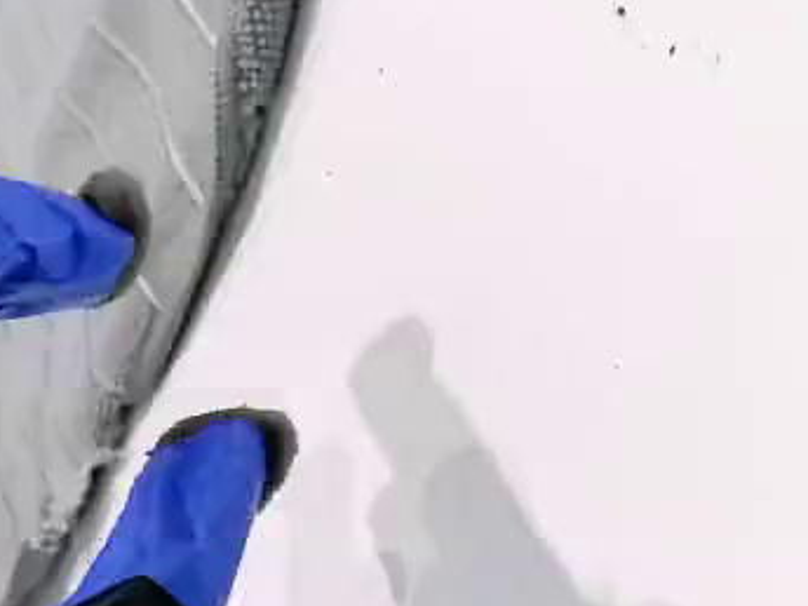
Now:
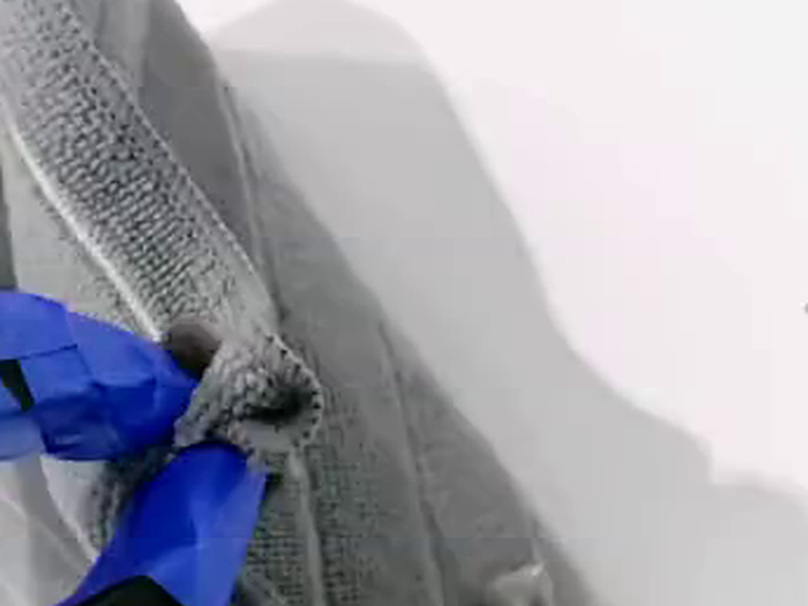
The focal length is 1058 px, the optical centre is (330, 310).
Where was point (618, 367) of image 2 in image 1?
out of view
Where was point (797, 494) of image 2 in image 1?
out of view
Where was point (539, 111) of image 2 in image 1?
out of view
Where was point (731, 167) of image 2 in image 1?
out of view
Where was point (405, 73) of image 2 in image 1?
out of view
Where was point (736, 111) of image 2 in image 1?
out of view
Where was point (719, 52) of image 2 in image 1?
out of view
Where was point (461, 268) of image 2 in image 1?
out of view
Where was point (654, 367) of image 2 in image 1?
out of view
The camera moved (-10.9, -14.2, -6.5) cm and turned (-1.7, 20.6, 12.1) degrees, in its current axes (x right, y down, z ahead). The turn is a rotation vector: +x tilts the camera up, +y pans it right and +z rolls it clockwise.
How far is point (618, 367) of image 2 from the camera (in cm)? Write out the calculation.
Same point in image 1: out of view, so can't triangulate
Estimated depth ≈ 20.1 cm
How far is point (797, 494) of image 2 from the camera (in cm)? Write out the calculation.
Same point in image 1: out of view, so can't triangulate
Estimated depth ≈ 18.4 cm
